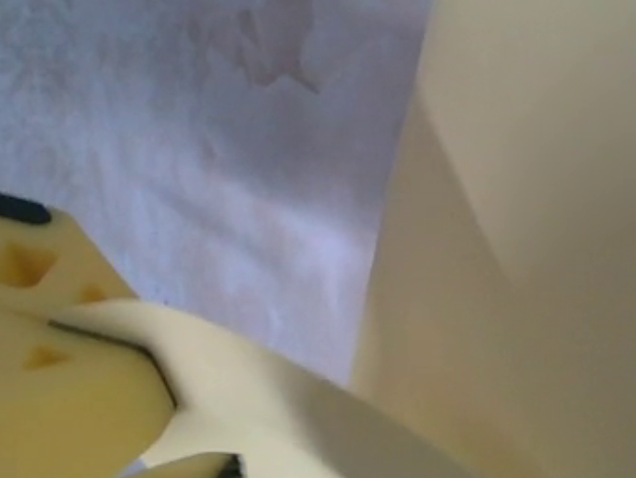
Looking through the camera, point (199, 39) is about 23.0 cm away.
The estimated distance from point (371, 183) to point (80, 333) is 7.2 cm.
In this image, the depth of point (80, 333) is roughly 11.6 cm.
Relative to point (313, 51), point (229, 0) is further back by 3.4 cm.
From the camera's viewpoint, the farther of point (218, 56) and point (387, 2) is point (218, 56).
From the lens, point (371, 183) is about 16.2 cm away.
The direct distance between point (199, 39) and point (229, 0) works out to 2.4 cm.
The distance separating point (387, 2) and point (218, 56) is roughly 8.4 cm.
